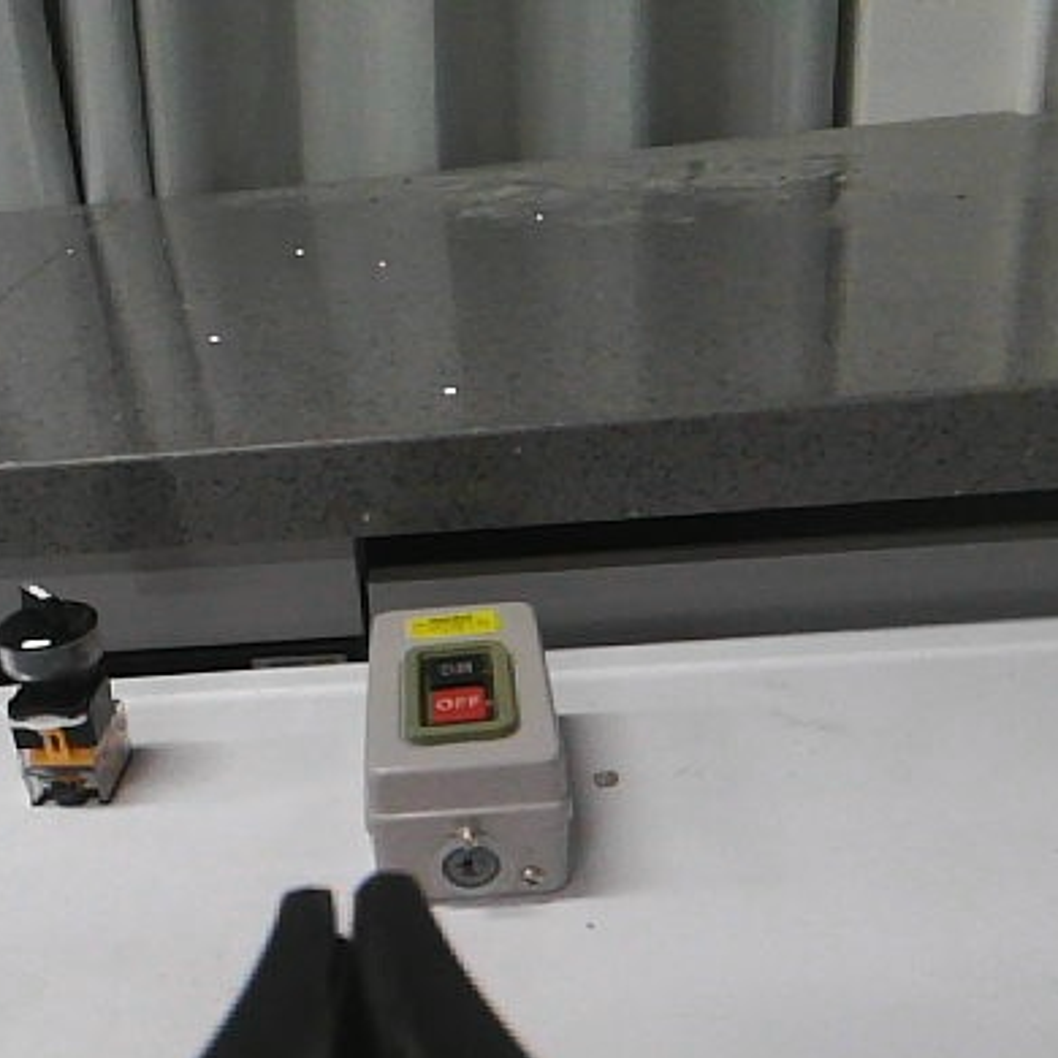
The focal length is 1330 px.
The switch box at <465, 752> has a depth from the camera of 0.377 m.
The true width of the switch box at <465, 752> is 0.054 m.
